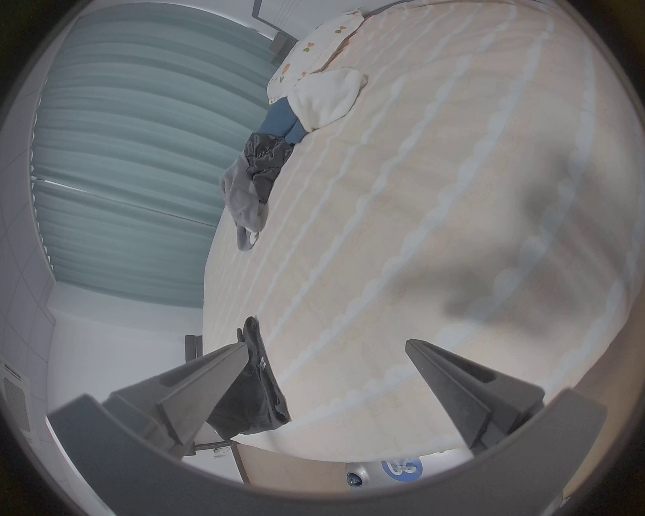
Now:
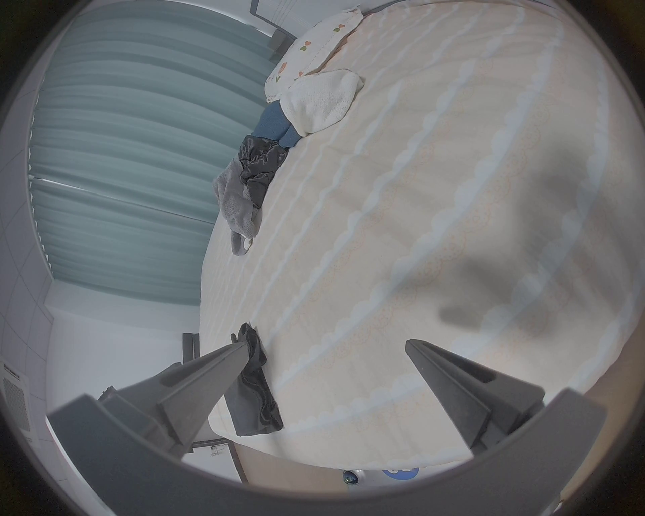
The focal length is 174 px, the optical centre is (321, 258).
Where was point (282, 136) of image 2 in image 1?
[288, 132]
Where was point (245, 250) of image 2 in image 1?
[251, 245]
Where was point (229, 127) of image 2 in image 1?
[232, 129]
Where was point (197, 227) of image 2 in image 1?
[199, 229]
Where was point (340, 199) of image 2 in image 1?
[348, 185]
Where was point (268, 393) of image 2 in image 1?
[274, 387]
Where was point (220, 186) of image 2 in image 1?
[226, 182]
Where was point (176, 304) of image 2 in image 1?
[179, 306]
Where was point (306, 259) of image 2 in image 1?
[315, 245]
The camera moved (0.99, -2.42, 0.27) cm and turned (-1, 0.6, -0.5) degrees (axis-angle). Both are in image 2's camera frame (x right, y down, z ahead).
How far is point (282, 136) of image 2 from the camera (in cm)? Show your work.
In image 1: (288, 132)
Lens distortion: too large to triangulate
Depth by eye ≈ 34.9 cm
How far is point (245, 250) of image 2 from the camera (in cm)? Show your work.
In image 1: (251, 245)
Lens distortion: small
With the camera's turn undone = (251, 245) rotated by (1, -0.6, 0.5) degrees = (249, 241)
Disparity in y = 241 - 250 = -9 px, too small to triangulate
Depth by eye ≈ 45.0 cm
